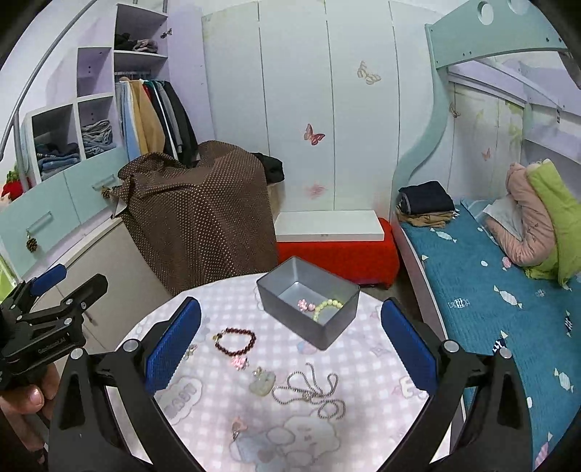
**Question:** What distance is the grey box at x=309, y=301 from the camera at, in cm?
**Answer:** 39.6cm

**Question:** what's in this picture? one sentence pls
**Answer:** A gripper's view of a bedroom, with a white table holding a dark grey box and some bracelets, open shelves of clothes on the left and a bed on the right.

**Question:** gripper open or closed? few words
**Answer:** Open, fingers spread apart

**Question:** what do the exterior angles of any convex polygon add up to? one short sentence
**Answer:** They add up to 360 degrees, taking one at each vertex.

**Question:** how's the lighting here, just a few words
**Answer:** Bright and even

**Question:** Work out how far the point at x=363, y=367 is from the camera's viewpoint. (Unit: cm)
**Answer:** 27.1cm

